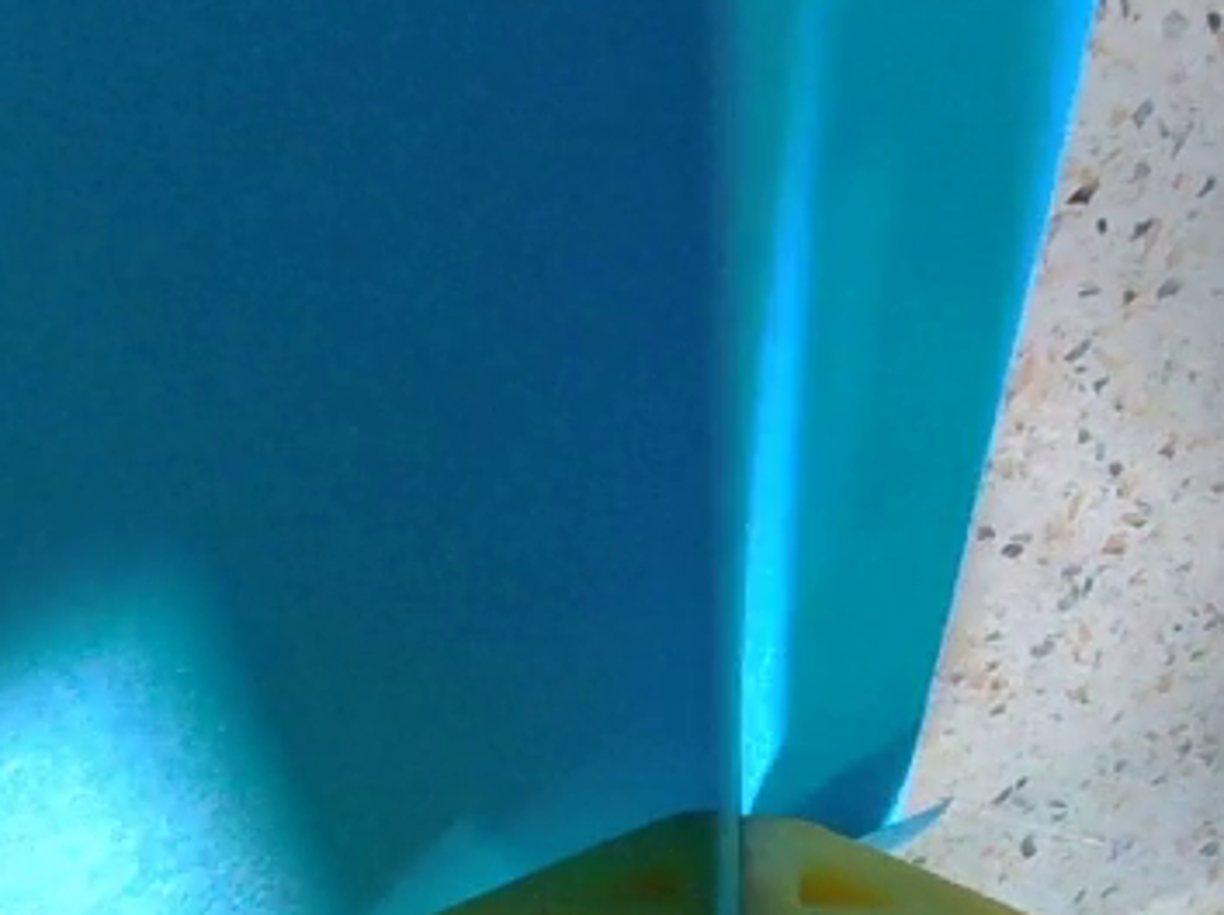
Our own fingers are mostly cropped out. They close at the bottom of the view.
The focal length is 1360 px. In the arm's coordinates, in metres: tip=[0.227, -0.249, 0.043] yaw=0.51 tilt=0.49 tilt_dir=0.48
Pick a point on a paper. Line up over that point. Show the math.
Paper: pixel (369, 265)
Where the gripper would land: (567, 641)
Error right in the picture ≈ -0.012 m
Error up in the picture ≈ 0.038 m
Picture right, in the arm's axes = (cos(yaw), sin(yaw)) = (cos(0.51), sin(0.51)) = (0.873, 0.488)
Picture up, in the arm's axes = (-sin(yaw), cos(yaw)) = (-0.488, 0.873)
Move = error right × picture right + error up × picture up = -0.012 × (0.873, 0.488) + 0.038 × (-0.488, 0.873) = (-0.029, 0.027) m
New position = tip + move = (0.227, -0.249) + (-0.029, 0.027) = (0.198, -0.222) m
Length of the move = √((-0.029)² + 0.027²) = 0.040 m
Lined up to begin with (within 0.02 m)? 0.040 ≥ 0.02, so no
